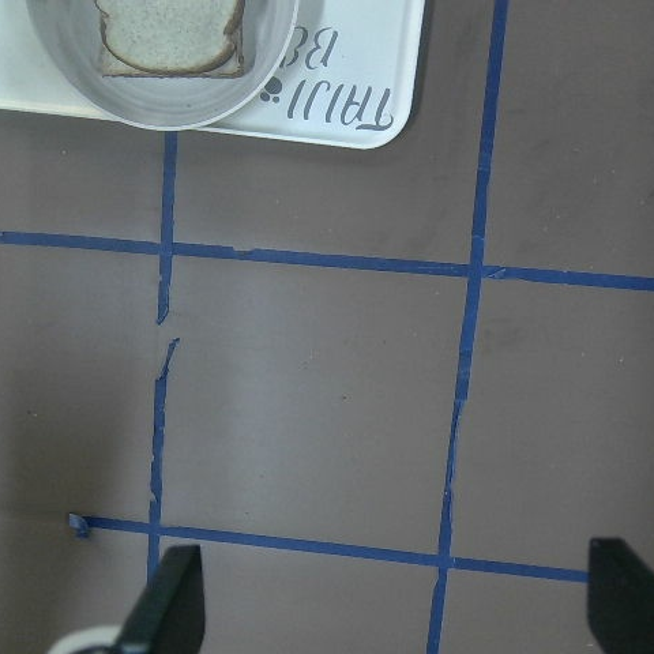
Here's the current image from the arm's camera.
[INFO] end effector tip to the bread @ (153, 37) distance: 431 mm
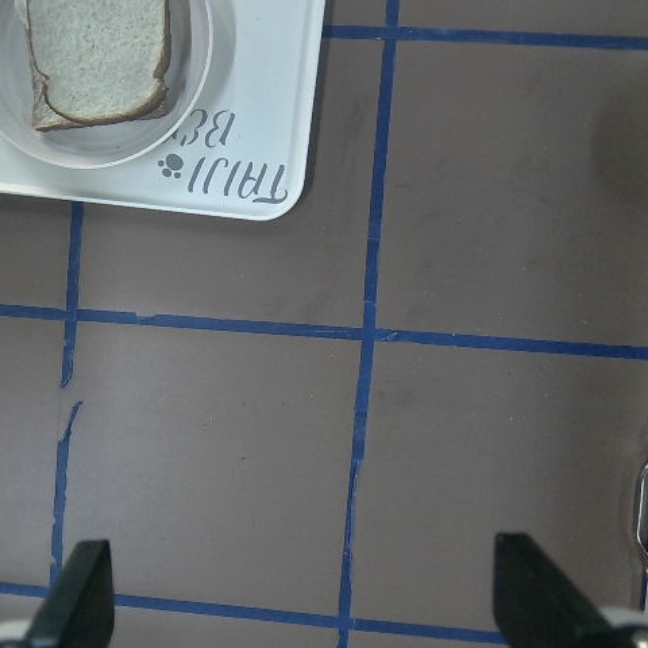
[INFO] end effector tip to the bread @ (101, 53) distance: 427 mm
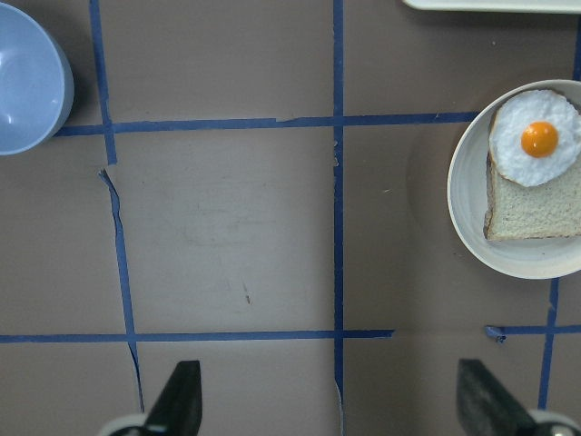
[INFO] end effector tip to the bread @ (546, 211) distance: 376 mm
